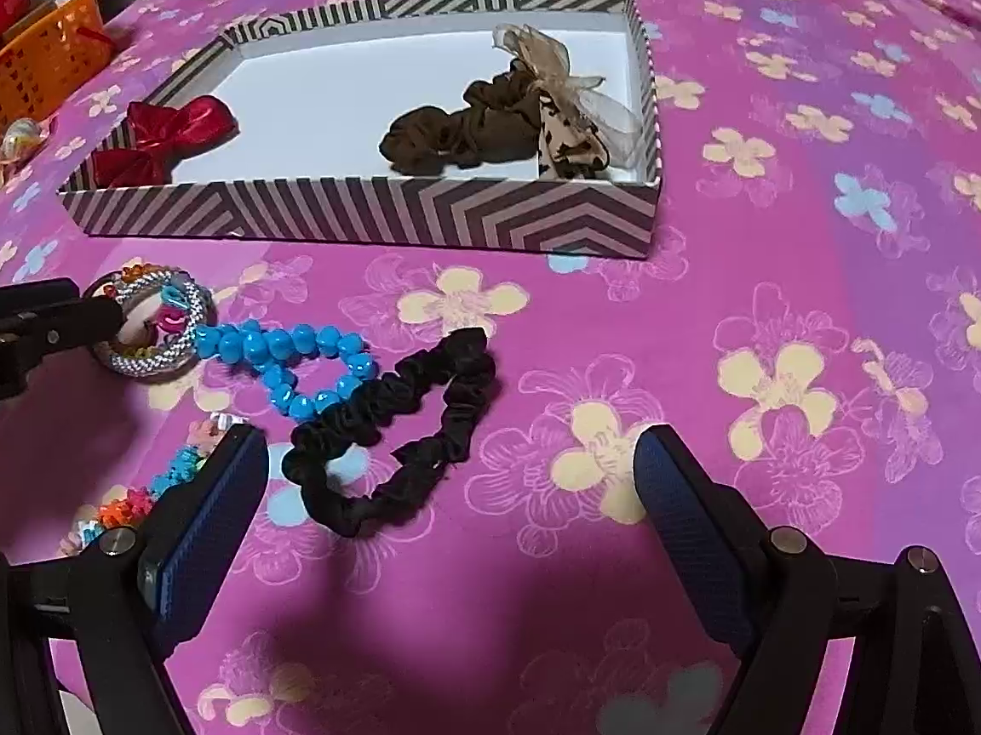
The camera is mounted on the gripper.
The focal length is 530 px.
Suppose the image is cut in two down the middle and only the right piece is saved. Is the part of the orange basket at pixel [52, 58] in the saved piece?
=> no
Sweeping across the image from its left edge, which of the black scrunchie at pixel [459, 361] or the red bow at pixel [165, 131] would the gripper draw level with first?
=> the red bow
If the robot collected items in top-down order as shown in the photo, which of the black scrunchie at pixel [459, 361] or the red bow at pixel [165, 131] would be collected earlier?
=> the red bow
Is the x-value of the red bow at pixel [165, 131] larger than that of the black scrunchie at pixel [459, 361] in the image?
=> no
